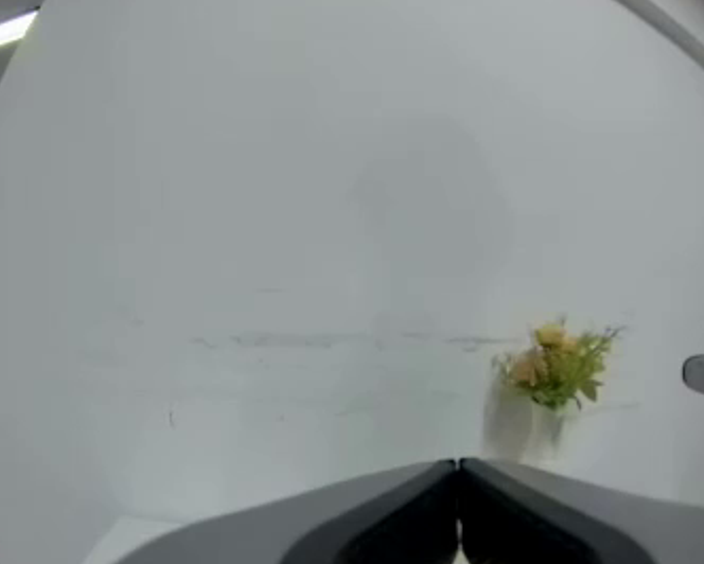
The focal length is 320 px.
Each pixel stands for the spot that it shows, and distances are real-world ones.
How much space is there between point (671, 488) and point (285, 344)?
97.2 centimetres

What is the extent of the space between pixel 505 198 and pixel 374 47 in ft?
1.166

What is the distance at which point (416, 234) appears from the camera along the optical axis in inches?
18.92

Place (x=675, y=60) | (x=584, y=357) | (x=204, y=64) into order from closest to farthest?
1. (x=584, y=357)
2. (x=204, y=64)
3. (x=675, y=60)

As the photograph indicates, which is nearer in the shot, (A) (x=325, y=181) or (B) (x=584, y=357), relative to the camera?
(B) (x=584, y=357)

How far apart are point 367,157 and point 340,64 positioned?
0.182 metres

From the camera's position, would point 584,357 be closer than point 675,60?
Yes

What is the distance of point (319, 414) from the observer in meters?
0.448

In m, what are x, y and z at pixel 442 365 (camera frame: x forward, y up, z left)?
(0.461, -0.129, -0.134)

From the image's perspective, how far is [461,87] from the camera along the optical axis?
0.512 meters

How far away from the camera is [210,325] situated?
454 mm

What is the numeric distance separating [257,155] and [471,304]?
398 mm

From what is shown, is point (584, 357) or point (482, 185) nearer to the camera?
point (584, 357)

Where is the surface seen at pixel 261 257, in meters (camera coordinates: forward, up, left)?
(0.467, 0.035, 0.128)

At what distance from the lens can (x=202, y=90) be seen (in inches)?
19.13

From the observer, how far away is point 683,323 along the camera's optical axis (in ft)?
1.619

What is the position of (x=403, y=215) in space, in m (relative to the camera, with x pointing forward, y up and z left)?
(0.482, 0.103, -0.076)

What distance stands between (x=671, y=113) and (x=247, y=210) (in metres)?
1.090

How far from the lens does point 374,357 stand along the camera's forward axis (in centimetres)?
45.9

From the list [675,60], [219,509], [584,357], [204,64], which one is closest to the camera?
[584,357]

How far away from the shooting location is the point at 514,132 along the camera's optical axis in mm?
510

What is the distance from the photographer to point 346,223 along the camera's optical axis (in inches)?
18.79

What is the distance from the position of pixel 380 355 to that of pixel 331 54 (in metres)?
0.504
